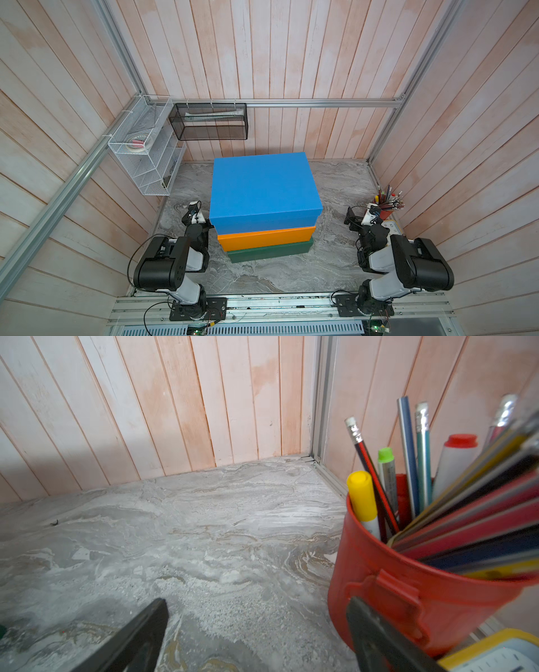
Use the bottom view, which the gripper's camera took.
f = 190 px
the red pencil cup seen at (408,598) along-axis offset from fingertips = 5 millimeters
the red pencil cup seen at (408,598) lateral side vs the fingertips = Right
